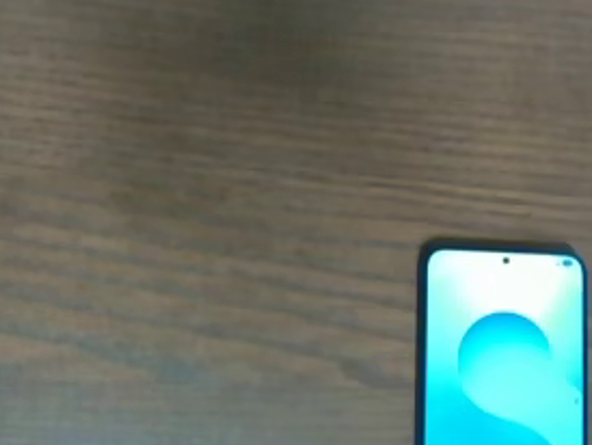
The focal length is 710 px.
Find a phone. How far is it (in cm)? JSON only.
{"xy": [502, 290], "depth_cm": 30.6}
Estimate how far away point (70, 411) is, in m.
0.291
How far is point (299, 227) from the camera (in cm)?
30.8
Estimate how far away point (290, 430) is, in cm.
30.0
